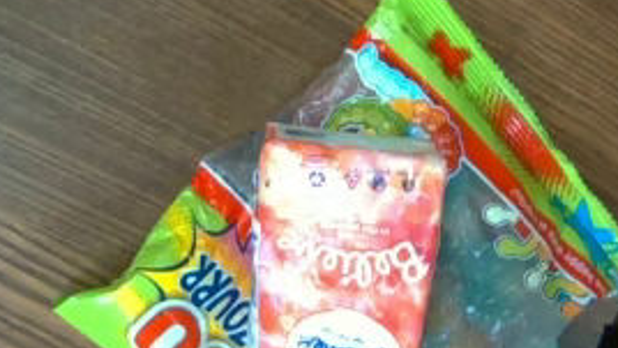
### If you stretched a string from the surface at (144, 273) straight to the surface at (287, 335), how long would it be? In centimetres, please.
They're about 5.1 centimetres apart.

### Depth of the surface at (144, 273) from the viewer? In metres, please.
Looks like 0.243 metres.

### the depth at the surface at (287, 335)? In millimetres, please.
It's 227 millimetres away.

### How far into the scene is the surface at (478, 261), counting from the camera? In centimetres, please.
I'd say 24.9 centimetres.

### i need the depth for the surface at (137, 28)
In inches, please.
Estimated at 9.6 inches.

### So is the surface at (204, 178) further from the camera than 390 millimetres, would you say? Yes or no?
no

